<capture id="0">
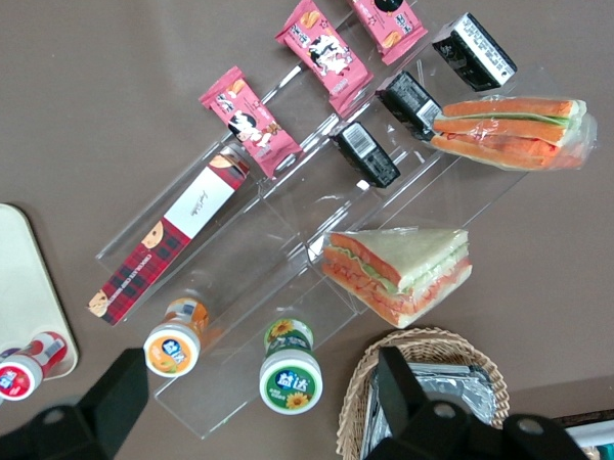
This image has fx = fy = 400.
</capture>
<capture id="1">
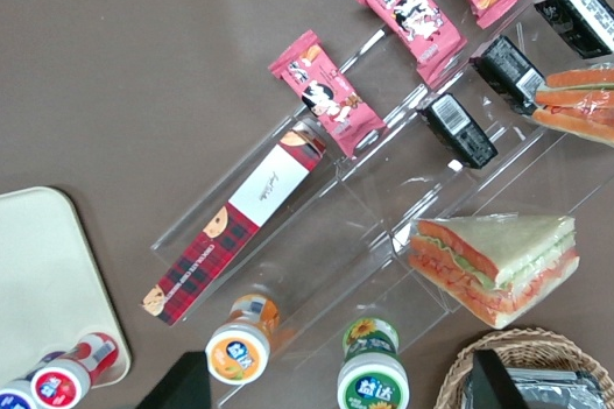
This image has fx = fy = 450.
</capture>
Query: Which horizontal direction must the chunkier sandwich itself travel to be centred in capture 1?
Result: left
